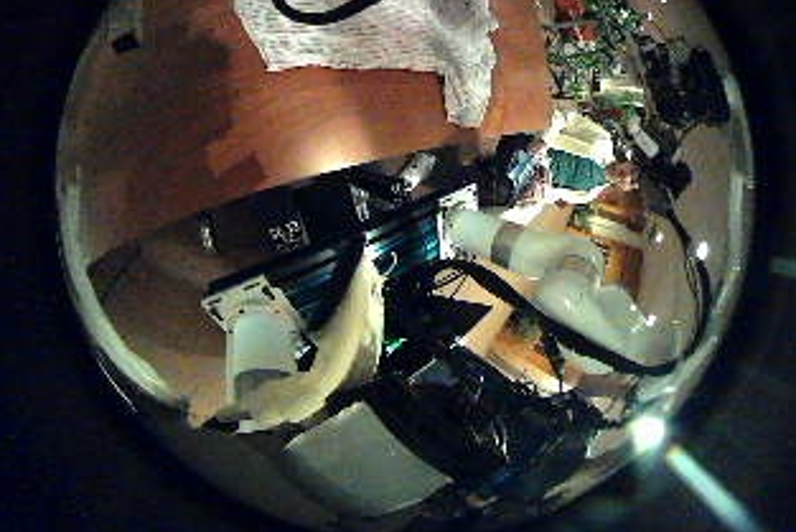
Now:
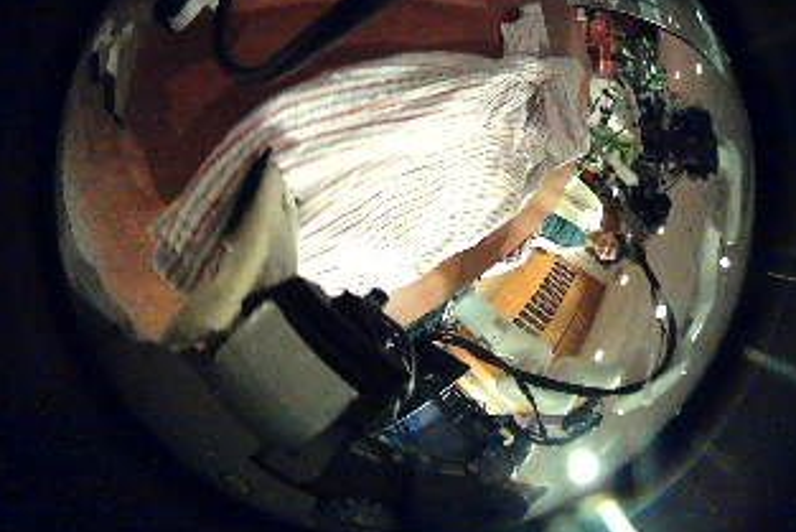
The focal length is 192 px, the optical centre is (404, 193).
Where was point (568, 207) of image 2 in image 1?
[573, 141]
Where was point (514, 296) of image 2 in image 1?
hidden
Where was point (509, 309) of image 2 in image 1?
hidden
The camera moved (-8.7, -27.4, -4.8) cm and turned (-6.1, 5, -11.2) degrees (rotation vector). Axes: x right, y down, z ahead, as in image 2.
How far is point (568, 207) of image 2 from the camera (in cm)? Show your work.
Same point in image 1: (573, 141)
Lens distortion: too large to triangulate
Depth by eye: about 91.4 cm
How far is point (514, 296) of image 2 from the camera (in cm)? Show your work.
Same point in image 1: hidden, so can't triangulate
Depth by eye: about 428.3 cm
